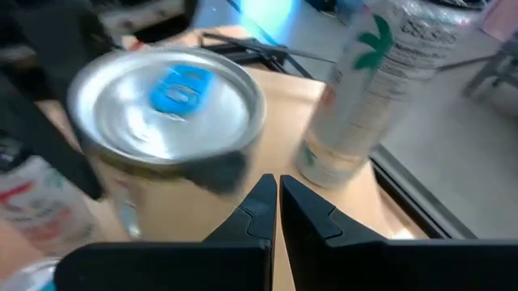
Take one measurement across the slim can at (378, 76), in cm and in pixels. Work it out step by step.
Physical size: about 4.9 cm
Edges: (344, 48), (409, 101)
Size in the image = sqrt((409 - 344)^2 + (101 - 48)^2) = 84 px
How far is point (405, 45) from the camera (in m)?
0.129
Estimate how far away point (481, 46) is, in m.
3.168
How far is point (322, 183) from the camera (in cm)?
21.8
